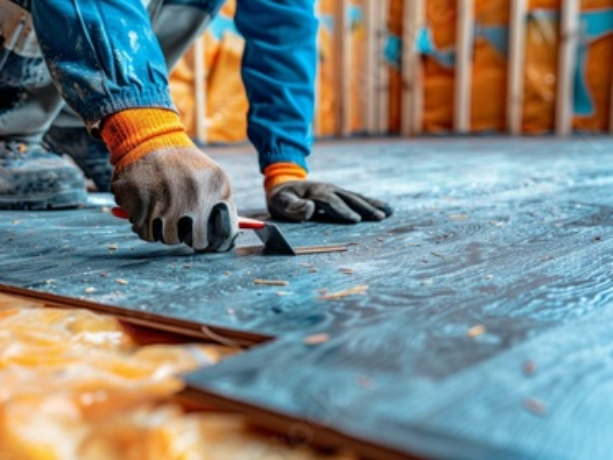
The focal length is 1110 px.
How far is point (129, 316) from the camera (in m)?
0.98
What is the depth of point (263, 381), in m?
0.85
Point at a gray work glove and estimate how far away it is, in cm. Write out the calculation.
Location: (178, 199)
Edges: (115, 171), (237, 227)
Size in pixels = sqrt((237 - 115)^2 + (227 - 171)^2) = 134 px
Actual size ≈ 13.4 cm
Depth = focal length * actual size / size in pixels = 1110 * 13.4 / 134 = 111.0 cm
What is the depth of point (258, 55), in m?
1.44
